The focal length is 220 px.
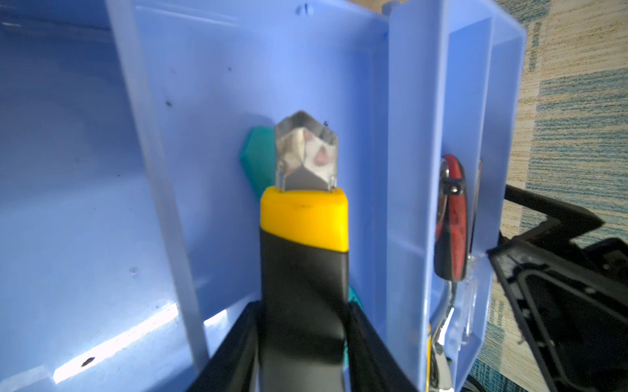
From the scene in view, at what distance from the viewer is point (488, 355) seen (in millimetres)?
539

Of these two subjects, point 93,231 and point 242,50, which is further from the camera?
point 93,231

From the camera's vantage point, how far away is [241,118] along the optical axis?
98 millimetres

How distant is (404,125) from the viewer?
96 millimetres

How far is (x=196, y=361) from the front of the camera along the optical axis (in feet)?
0.318

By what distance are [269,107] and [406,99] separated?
60 millimetres

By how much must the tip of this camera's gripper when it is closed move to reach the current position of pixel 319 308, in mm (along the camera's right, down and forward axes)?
(7, -11, -16)

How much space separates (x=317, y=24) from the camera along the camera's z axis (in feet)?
0.314

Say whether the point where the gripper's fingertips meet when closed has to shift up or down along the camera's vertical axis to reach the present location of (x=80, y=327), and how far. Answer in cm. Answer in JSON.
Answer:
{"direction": "down", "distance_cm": 2.2}

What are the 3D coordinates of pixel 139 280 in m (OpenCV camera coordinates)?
(-0.102, 0.053, 0.137)

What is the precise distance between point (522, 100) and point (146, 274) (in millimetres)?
565

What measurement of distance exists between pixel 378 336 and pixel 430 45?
0.325ft

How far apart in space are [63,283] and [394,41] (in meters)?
0.196

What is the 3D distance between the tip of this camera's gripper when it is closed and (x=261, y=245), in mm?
37

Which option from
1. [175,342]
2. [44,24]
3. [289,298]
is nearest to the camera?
[289,298]

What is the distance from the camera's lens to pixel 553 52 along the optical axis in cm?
33.4

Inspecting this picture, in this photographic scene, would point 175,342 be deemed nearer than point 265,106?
No

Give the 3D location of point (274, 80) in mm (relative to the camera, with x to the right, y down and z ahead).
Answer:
(-13, -47, 102)

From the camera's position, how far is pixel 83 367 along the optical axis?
126 millimetres

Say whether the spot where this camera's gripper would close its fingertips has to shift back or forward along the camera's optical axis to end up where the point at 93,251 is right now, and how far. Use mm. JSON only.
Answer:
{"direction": "forward", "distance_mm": 27}

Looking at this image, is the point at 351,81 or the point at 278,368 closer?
the point at 278,368

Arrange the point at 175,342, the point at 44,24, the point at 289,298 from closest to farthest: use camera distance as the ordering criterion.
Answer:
the point at 289,298 < the point at 44,24 < the point at 175,342

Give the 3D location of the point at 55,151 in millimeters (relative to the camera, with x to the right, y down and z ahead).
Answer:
(-121, -17, 108)

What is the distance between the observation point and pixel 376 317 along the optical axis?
19.0cm

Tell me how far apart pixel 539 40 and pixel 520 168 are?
0.193m

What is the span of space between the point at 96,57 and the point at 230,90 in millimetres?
79

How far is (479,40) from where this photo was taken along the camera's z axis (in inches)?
4.84
